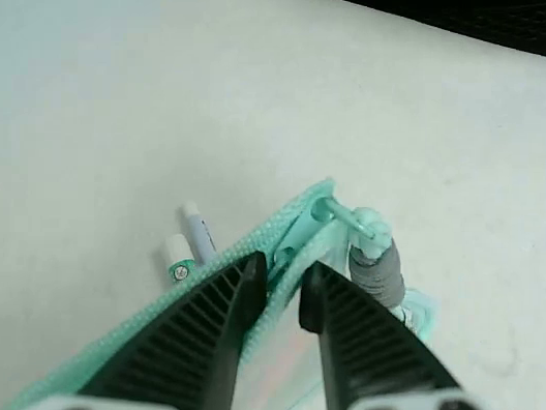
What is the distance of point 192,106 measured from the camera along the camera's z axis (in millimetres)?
369

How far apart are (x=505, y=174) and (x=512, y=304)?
0.092 metres

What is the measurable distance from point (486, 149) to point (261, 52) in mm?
192

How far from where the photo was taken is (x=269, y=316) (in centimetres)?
13.5

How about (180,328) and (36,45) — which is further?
(36,45)

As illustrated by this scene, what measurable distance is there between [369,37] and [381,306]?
0.313m

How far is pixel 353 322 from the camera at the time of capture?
0.344 ft

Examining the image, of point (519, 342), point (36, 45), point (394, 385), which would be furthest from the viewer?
point (36, 45)

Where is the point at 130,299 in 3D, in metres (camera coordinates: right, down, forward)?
(-0.094, 0.063, 0.319)

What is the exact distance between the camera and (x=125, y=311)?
31.7cm

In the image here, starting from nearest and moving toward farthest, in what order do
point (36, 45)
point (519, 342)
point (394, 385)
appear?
point (394, 385) → point (519, 342) → point (36, 45)

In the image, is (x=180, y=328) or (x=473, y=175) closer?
(x=180, y=328)

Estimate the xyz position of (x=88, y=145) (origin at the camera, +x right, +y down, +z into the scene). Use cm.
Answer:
(-14.0, -4.5, 36.5)

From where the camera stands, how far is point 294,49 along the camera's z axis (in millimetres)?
378

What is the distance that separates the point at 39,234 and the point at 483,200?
31.4 centimetres

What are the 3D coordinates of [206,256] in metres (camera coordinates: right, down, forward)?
(-0.045, 0.035, 0.320)

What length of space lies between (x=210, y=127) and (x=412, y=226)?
0.549 ft

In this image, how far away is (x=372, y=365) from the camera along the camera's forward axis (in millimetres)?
90

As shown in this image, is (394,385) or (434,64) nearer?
(394,385)

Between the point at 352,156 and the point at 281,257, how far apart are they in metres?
0.205

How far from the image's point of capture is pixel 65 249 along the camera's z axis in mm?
337

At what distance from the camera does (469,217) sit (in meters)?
0.315

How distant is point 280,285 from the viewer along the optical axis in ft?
0.459
